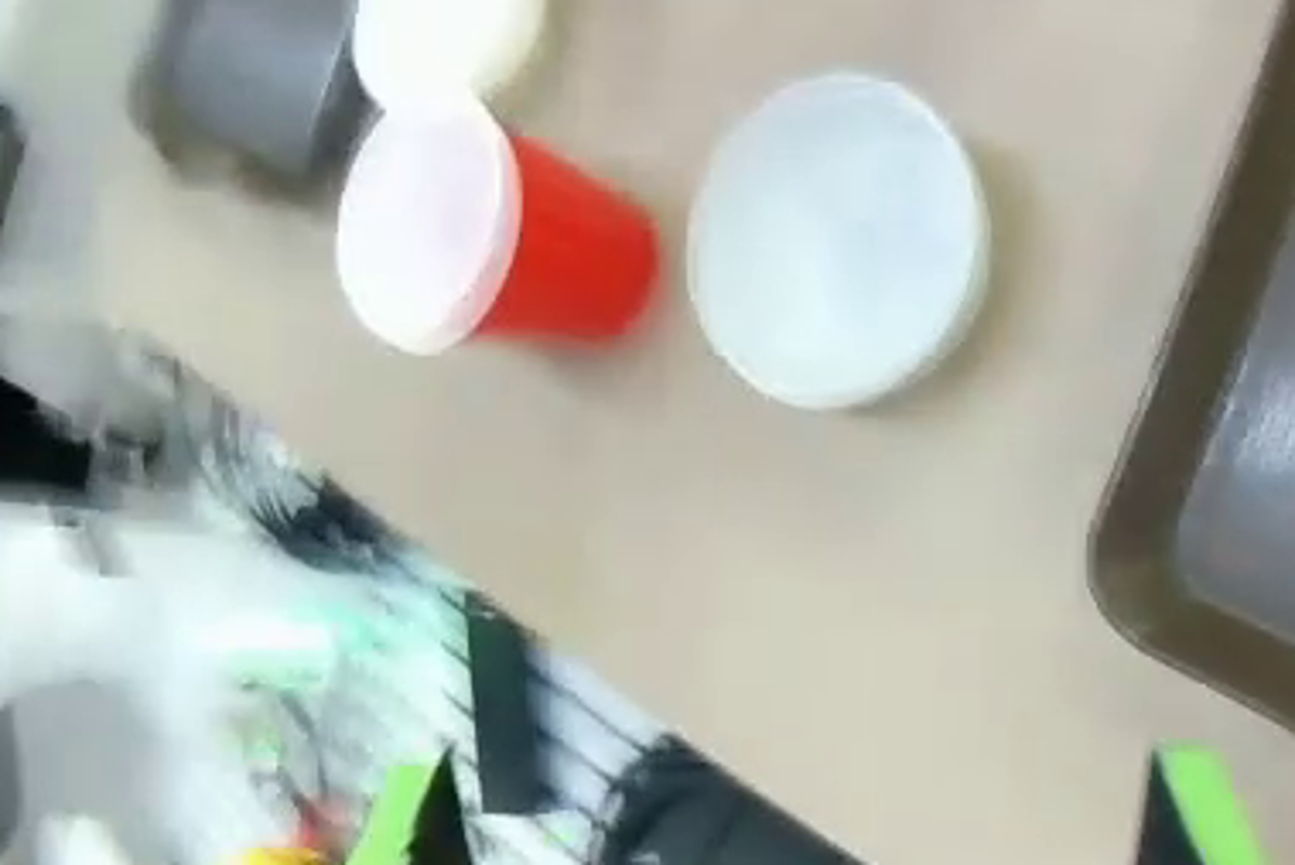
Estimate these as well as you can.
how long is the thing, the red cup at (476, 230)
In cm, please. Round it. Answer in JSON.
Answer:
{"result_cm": 13}
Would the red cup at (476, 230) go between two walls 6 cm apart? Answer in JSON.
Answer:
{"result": false}
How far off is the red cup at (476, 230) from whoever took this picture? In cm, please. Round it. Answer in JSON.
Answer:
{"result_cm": 44}
